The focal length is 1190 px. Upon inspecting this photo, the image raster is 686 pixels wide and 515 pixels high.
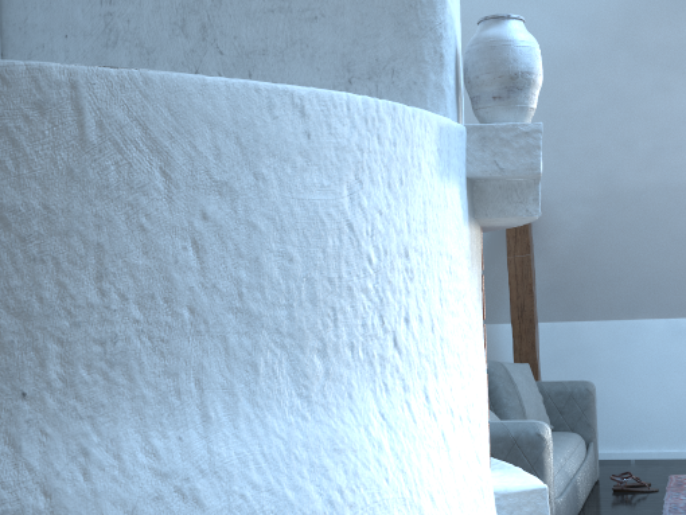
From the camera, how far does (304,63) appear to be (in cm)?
301

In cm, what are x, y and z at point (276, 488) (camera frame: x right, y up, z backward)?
(-12, -41, -212)

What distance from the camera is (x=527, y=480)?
326cm

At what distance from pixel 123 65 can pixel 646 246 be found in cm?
510

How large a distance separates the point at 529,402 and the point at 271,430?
15.9 feet

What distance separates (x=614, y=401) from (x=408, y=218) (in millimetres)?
5803

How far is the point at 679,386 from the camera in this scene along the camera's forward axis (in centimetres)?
787

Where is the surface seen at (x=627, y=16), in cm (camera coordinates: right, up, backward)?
(159, 135, -657)

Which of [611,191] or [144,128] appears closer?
[144,128]

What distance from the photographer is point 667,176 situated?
7.19 metres

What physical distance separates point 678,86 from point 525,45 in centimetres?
413

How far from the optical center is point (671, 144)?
7037 millimetres

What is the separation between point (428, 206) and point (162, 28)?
0.93m

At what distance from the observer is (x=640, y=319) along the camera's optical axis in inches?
314

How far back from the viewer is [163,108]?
213cm

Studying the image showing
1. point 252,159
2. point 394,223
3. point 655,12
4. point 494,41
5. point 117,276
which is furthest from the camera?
point 655,12

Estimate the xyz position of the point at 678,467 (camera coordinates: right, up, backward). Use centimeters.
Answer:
(216, -135, -751)

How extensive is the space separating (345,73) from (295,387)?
3.31 ft

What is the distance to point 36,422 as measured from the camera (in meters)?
1.99

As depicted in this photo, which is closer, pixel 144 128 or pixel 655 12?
pixel 144 128

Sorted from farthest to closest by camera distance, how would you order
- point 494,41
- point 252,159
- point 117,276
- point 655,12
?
point 655,12
point 494,41
point 252,159
point 117,276

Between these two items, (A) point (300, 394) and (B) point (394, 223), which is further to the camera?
(B) point (394, 223)

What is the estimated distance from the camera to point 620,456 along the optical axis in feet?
26.2
